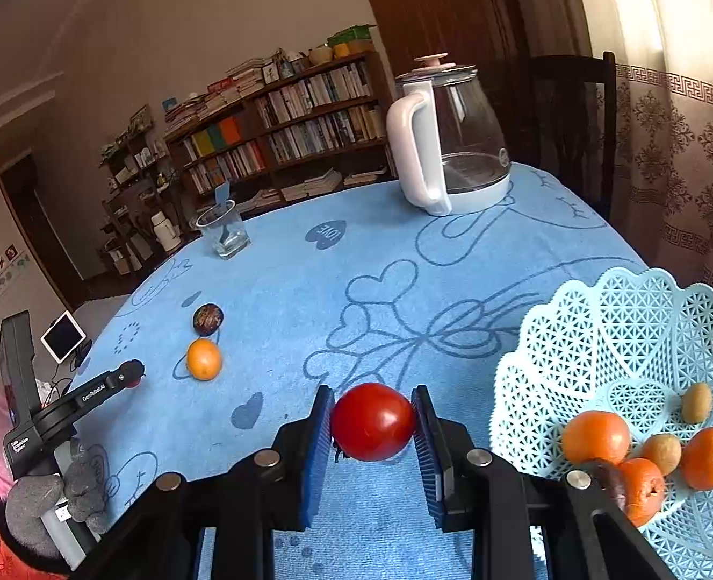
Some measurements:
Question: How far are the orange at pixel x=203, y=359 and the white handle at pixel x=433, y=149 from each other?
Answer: approx. 329 mm

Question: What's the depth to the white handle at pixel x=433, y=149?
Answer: approx. 346 mm

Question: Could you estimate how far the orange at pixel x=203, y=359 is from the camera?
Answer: approx. 286 mm

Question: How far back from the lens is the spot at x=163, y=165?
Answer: approx. 2389 mm

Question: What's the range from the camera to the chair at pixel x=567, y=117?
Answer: approx. 874 mm

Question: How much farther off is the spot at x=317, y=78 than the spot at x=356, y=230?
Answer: approx. 1146 mm

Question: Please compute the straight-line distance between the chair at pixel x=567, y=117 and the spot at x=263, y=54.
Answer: approx. 1710 mm

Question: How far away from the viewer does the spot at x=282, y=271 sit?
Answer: approx. 411 mm

